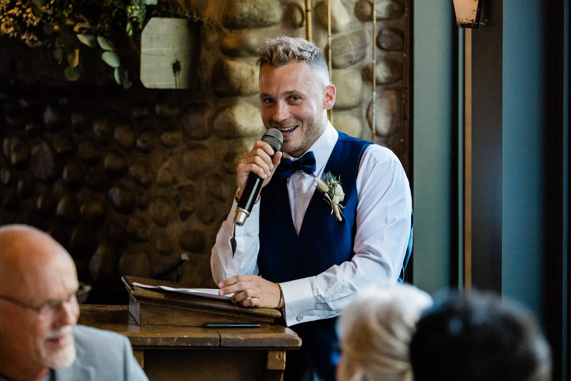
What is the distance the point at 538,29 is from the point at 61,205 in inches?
181

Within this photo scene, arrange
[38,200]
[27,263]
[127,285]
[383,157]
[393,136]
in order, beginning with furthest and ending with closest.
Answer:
1. [38,200]
2. [393,136]
3. [383,157]
4. [127,285]
5. [27,263]

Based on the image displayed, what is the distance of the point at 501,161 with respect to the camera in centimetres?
400

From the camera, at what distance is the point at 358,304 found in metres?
1.92

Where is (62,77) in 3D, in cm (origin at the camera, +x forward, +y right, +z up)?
(711, -124, 62)

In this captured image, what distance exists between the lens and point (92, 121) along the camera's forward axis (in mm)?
7785

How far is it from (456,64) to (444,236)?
80 cm

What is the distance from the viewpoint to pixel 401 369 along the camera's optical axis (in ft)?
5.85

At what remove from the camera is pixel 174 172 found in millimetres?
6996

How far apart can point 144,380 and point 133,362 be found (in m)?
0.05

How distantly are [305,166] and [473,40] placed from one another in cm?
74

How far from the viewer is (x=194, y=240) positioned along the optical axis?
6.79 metres

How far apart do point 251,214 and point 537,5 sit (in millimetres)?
1170

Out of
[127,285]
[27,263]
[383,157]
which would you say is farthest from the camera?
[383,157]

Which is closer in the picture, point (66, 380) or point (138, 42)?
point (66, 380)

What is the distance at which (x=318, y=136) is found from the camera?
4531 millimetres

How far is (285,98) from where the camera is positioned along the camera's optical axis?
14.3 ft

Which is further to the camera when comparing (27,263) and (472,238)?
(472,238)

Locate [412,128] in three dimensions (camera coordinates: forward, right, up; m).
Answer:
(6.00, 0.59, 0.29)

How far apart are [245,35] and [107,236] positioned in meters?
1.95

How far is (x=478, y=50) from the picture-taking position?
4.39 m

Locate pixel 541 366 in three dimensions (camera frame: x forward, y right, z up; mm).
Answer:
(1558, 311, -214)
